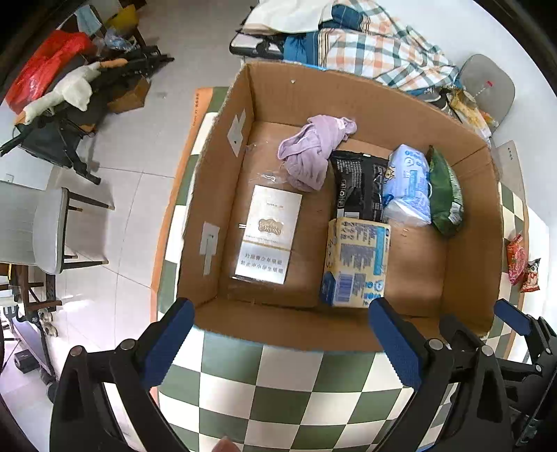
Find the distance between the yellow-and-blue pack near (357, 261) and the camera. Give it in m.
The distance between the camera and the yellow-and-blue pack near (357, 261) comes out to 0.210 metres.

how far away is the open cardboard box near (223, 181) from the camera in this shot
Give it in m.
Along the camera's viewing axis, the open cardboard box near (223, 181) is 0.212 metres out.

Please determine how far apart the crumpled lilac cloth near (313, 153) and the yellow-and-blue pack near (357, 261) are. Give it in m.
The segment joining the crumpled lilac cloth near (313, 153) and the yellow-and-blue pack near (357, 261) has a length of 0.125 metres.

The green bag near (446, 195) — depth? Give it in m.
Relative to the camera, the green bag near (446, 195) sits at a depth of 0.219 metres.

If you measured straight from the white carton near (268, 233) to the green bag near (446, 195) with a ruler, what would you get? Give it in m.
distance from the white carton near (268, 233) to the green bag near (446, 195) is roughly 0.242 metres

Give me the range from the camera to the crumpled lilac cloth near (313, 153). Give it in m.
The camera sees the crumpled lilac cloth near (313, 153) at a depth of 0.219 metres.

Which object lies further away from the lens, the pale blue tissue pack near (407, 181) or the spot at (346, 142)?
Out of the pale blue tissue pack near (407, 181) and the spot at (346, 142), the one further from the camera is the spot at (346, 142).

